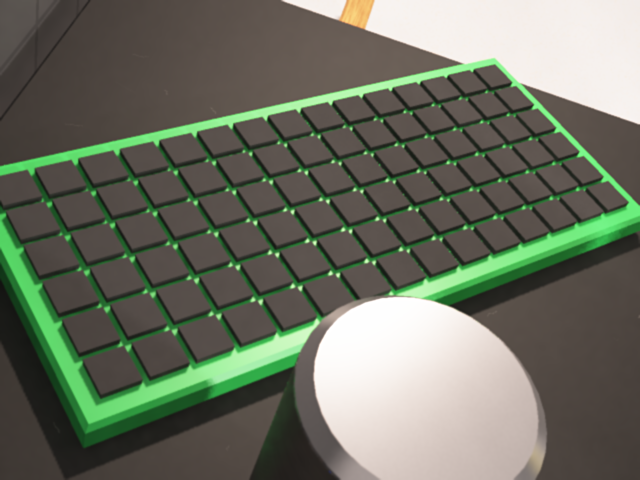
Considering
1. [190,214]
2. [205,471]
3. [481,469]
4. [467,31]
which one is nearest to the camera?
[481,469]

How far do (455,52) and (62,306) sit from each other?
1559 millimetres

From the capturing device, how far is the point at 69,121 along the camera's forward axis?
44.0 centimetres

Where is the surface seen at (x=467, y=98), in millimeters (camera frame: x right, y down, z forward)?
(79, -75, 504)

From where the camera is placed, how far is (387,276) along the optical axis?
40.2 cm

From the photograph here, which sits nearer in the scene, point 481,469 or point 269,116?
point 481,469

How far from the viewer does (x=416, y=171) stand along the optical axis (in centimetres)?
45.4

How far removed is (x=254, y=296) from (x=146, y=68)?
159mm

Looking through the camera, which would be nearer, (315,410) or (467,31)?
(315,410)

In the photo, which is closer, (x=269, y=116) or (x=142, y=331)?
(x=142, y=331)

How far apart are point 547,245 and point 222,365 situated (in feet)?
0.570

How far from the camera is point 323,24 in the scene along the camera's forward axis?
541mm

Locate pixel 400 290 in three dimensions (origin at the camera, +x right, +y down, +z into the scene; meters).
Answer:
(0.034, 0.021, 0.401)

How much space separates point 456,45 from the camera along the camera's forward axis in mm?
1836

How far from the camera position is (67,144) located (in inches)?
16.91

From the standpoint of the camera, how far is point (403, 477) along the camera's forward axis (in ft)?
0.709

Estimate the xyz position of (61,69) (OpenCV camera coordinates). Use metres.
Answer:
(-0.126, -0.083, 0.462)

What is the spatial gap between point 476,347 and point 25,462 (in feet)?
0.556

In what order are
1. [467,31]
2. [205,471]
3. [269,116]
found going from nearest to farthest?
[205,471]
[269,116]
[467,31]

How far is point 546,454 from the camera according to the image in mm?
381

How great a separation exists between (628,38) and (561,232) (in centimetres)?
170.8

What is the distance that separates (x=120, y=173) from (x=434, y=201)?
145 millimetres

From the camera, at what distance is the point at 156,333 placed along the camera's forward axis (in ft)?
1.170
